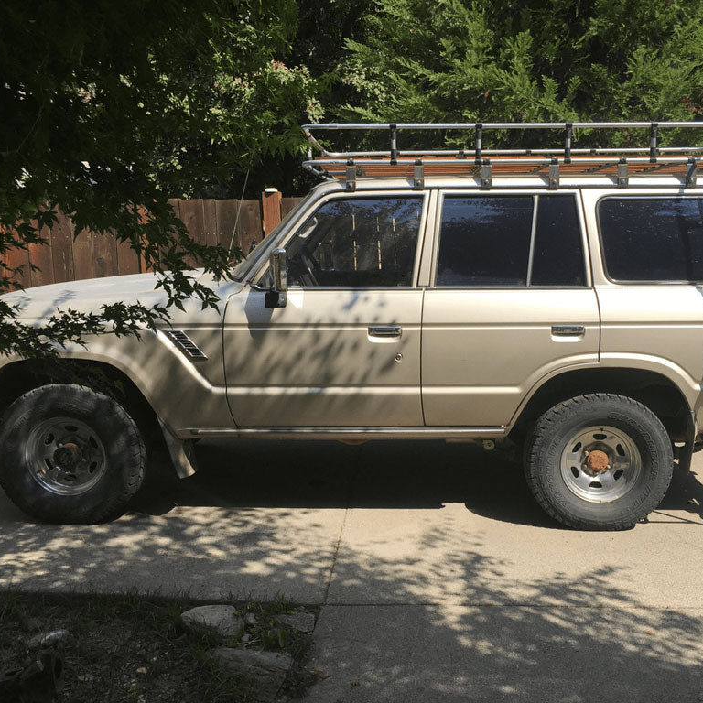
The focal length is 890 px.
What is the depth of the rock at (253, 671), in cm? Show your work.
Endpoints: (214, 649), (282, 686)
Real size ≈ 32.5 cm
Size in the image = √((282 - 214)² + (686 - 649)²) = 77 px
Depth = focal length · real size / size in the image = 890 · 32.5 / 77 = 375.6 cm
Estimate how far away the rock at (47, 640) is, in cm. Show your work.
Endpoints: (27, 645), (68, 632)
Real size ≈ 19.1 cm
Size in the image = √((68 - 27)² + (645 - 632)²) = 43 px
Depth = focal length · real size / size in the image = 890 · 19.1 / 43 = 395.3 cm
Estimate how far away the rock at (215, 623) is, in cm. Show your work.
Endpoints: (181, 619), (243, 619)
Real size ≈ 28.2 cm
Size in the image = 243 - 181 = 62 px
Depth = focal length · real size / size in the image = 890 · 28.2 / 62 = 404.8 cm
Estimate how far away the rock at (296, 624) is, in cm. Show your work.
Endpoints: (276, 618), (315, 623)
Real size ≈ 18.3 cm
Size in the image = √((315 - 276)² + (623 - 618)²) = 39 px
Depth = focal length · real size / size in the image = 890 · 18.3 / 39 = 417.6 cm
